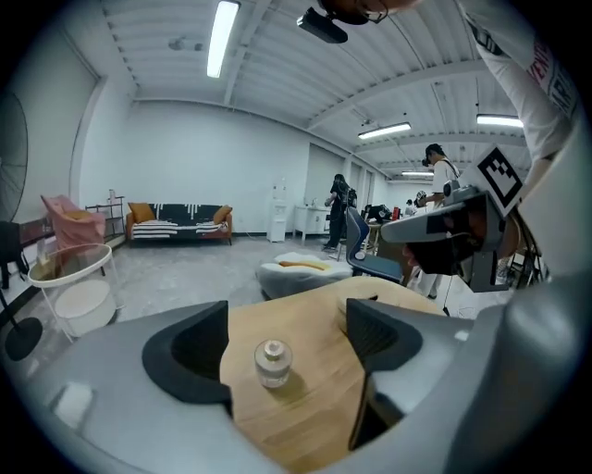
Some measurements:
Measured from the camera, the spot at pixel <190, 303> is 0.870m away.
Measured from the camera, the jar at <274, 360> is 0.185m away.
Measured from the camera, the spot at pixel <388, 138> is 2.689m away.
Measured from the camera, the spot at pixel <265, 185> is 3.022m away.
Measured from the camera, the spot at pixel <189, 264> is 1.452m away.
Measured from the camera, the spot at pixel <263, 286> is 0.978m away.
